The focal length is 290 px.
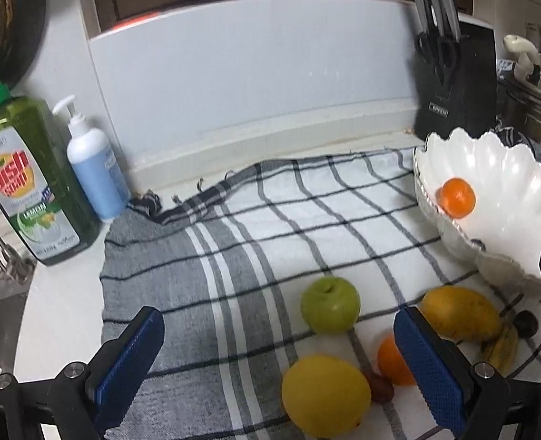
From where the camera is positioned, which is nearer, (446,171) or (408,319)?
(408,319)

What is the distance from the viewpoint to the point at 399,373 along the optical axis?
0.17 m

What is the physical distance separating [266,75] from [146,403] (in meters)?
0.42

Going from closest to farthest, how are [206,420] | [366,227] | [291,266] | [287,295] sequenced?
[206,420], [287,295], [291,266], [366,227]

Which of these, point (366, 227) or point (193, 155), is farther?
point (193, 155)

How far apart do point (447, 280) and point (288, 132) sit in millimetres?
314

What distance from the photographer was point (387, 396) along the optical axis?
173 mm

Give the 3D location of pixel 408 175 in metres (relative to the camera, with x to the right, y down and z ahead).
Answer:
(0.202, -0.067, 0.393)

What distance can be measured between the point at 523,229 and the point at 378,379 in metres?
0.29

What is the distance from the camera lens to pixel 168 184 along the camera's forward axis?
42.9 cm

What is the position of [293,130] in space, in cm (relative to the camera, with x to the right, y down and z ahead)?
(3.5, -14.1, 44.4)

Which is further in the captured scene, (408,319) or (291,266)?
(291,266)

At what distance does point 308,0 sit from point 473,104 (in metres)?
0.31

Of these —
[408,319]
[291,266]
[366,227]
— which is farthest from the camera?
[366,227]

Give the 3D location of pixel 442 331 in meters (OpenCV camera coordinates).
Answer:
(0.139, 0.090, 0.196)

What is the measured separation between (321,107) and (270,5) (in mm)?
189

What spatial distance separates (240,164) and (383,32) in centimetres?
32.9

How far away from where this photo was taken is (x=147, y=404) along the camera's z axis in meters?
0.19

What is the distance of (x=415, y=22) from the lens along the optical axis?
15.00 inches

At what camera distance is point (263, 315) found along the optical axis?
0.25 metres

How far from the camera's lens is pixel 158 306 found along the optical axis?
26.6cm

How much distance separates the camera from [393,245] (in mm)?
298

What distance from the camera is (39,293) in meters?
0.29
